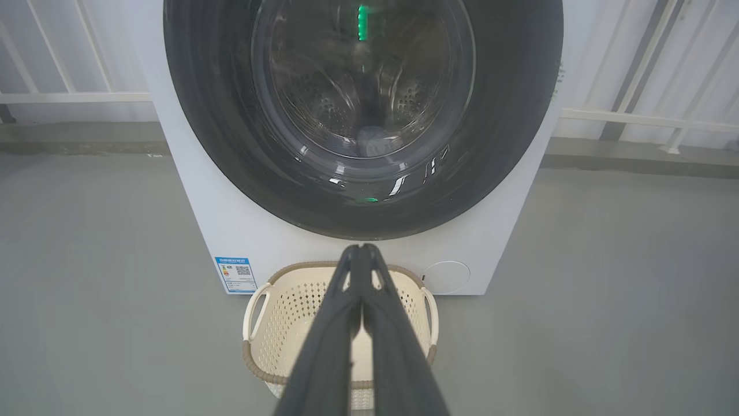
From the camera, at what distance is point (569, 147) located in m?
1.284

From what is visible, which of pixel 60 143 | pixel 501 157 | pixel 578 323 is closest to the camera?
pixel 501 157

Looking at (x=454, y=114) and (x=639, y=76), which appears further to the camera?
(x=639, y=76)

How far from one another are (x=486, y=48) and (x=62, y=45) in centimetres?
145.1

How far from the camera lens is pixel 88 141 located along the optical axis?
3.303 feet

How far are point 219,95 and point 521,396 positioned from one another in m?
0.648

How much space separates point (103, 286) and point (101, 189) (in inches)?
17.94

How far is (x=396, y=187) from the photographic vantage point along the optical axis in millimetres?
439

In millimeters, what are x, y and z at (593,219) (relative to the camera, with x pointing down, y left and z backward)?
(59, -751, -926)

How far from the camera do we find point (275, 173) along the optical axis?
414 millimetres

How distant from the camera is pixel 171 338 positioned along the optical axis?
52.2 cm

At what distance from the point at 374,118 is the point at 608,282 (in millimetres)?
714

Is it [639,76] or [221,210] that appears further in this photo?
[639,76]

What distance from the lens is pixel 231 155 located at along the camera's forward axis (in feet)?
1.286

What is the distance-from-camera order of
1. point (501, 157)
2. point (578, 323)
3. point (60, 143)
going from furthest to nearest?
1. point (60, 143)
2. point (578, 323)
3. point (501, 157)

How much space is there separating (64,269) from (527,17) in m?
1.018

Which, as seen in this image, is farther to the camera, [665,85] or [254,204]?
[665,85]

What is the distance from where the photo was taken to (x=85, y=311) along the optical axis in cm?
55.1

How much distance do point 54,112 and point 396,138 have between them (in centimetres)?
150.9

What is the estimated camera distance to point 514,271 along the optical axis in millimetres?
708

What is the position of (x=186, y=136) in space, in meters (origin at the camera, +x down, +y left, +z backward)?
(-0.095, 0.267, -0.406)

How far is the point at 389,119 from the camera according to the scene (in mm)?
431

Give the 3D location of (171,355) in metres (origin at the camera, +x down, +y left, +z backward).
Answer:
(0.277, 0.357, -0.497)
